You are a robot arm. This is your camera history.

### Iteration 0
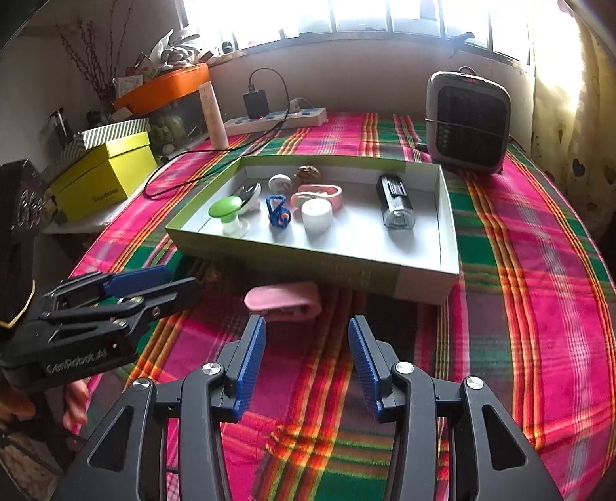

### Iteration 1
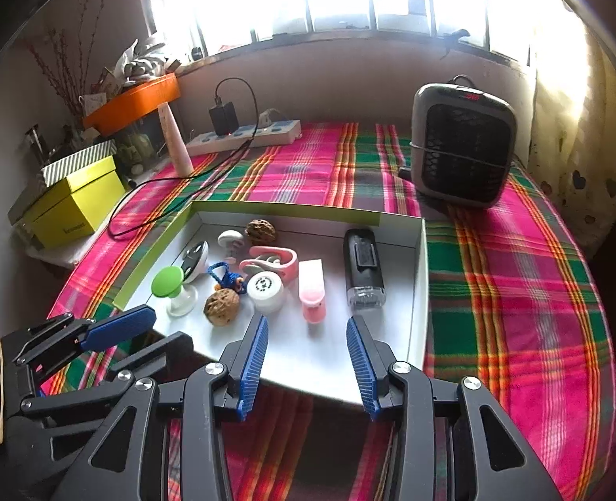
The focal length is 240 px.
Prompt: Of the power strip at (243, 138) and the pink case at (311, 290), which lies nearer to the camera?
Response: pink case

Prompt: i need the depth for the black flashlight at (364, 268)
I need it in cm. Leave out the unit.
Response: 17.2

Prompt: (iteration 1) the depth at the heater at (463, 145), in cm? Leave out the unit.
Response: 19.1

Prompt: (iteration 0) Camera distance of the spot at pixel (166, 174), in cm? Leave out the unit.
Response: 40.9

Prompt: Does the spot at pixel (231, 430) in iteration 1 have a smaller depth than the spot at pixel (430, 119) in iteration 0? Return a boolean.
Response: True

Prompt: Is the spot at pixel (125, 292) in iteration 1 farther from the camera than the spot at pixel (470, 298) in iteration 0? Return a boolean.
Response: True

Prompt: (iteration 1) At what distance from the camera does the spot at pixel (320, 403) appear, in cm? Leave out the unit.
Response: 13.1

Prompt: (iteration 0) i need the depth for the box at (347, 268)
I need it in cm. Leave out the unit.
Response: 15.3

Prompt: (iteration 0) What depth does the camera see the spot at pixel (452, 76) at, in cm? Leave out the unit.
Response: 20.2

